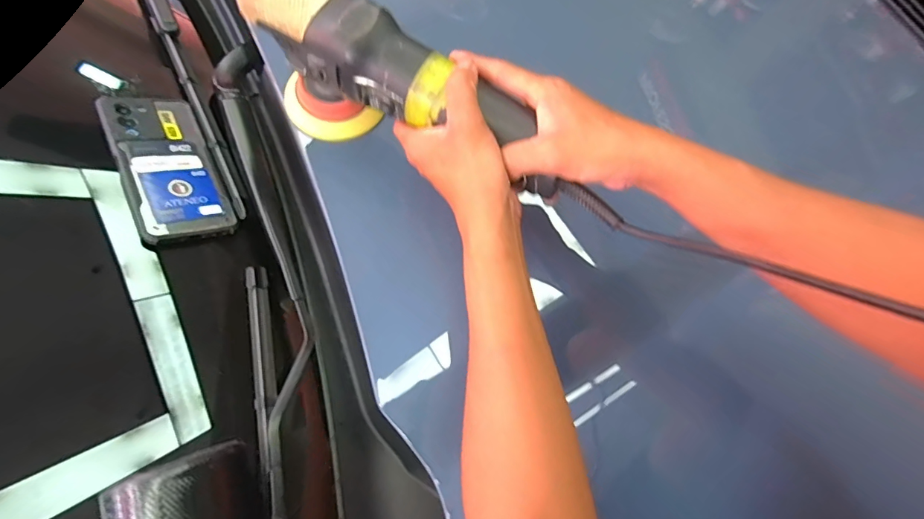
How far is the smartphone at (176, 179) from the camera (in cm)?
42.3
